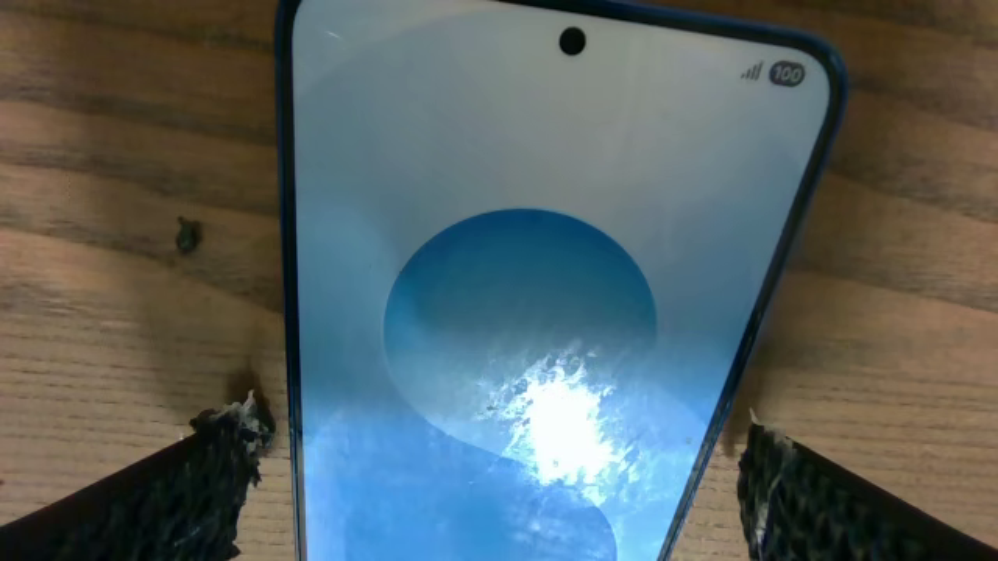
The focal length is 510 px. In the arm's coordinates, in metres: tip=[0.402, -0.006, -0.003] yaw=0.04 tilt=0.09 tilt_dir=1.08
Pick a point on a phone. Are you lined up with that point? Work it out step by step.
Phone: pixel (552, 153)
Spot straight below the gripper: (497, 458)
Gap right in the picture ≈ 0.008 m
Gap up in the picture ≈ 0.057 m
Picture right, in the arm's axes = (cos(yaw), sin(yaw)) = (cos(0.04), sin(0.04)) = (0.999, 0.040)
Picture up, in the arm's axes = (-sin(yaw), cos(yaw)) = (-0.040, 0.999)
Move = gap right · picture right + gap up · picture up = 0.008 · (0.999, 0.040) + 0.057 · (-0.040, 0.999) = (0.006, 0.057) m
Goal = tip + move = (0.402, -0.006) + (0.006, 0.057) = (0.408, 0.051) m
Length of the move = √(0.006² + 0.057²) = 0.057 m
Lined up (within 0.02 m)? 0.057 ≥ 0.02, so no
